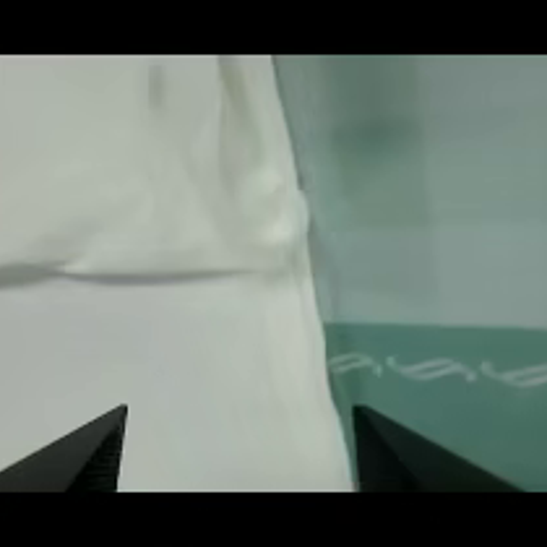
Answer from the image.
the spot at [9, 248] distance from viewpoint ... 32 cm
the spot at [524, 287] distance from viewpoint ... 21 cm
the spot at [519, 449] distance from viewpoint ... 23 cm
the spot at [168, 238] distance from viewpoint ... 27 cm
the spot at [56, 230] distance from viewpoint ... 30 cm
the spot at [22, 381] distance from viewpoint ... 36 cm
